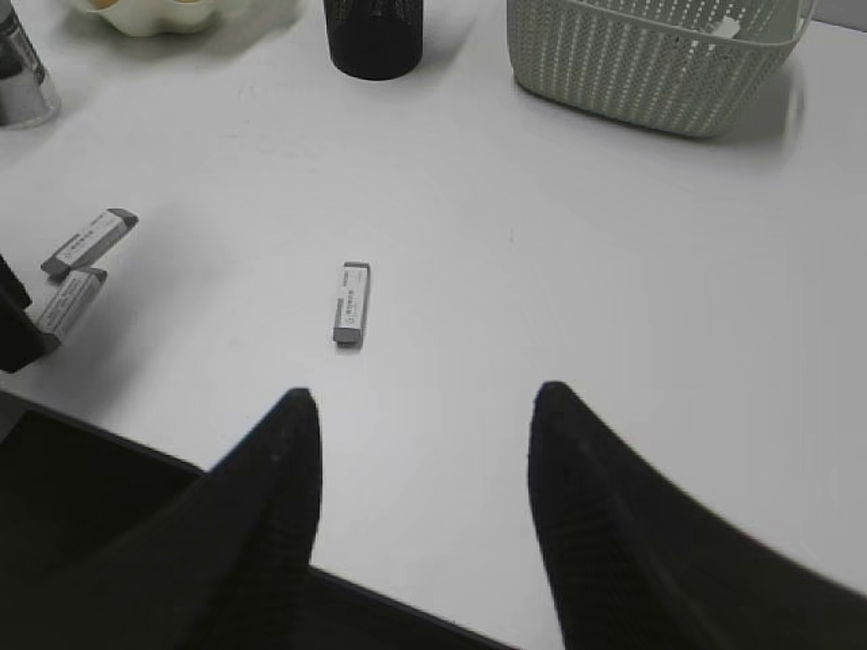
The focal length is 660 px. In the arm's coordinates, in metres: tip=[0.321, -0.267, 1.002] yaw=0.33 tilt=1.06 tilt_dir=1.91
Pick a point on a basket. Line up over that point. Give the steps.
Basket: at (640, 61)
Going straight down, the gripper lands at: (438, 642)
Error right in the image ≈ 0.142 m
Error up in the image ≈ 0.331 m
Image right, in the arm's axes = (cos(yaw), sin(yaw)) = (cos(0.33), sin(0.33)) = (0.946, 0.324)
Image up, in the arm's axes = (-sin(yaw), cos(yaw)) = (-0.324, 0.946)
Move = error right × image right + error up × image up = 0.142 × (0.946, 0.324) + 0.331 × (-0.324, 0.946) = (0.027, 0.359) m
Goal = tip + move = (0.321, -0.267) + (0.027, 0.359) = (0.348, 0.092) m
Length of the move = √(0.027² + 0.359²) = 0.360 m
Lined up before moving (within 0.02 m)? 0.360 ≥ 0.02, so no
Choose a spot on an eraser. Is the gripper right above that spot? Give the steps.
Eraser: at (95, 240)
Going straight down, the gripper lands at: (438, 642)
Error right in the image ≈ -0.198 m
Error up in the image ≈ 0.217 m
Image right, in the arm's axes = (cos(yaw), sin(yaw)) = (cos(0.33), sin(0.33)) = (0.946, 0.324)
Image up, in the arm's axes = (-sin(yaw), cos(yaw)) = (-0.324, 0.946)
Move = error right × image right + error up × image up = -0.198 × (0.946, 0.324) + 0.217 × (-0.324, 0.946) = (-0.258, 0.141) m
Goal = tip + move = (0.321, -0.267) + (-0.258, 0.141) = (0.063, -0.126) m
Length of the move = √((-0.258)² + 0.141²) = 0.294 m
Lined up (within 0.02 m)? 0.294 ≥ 0.02, so no
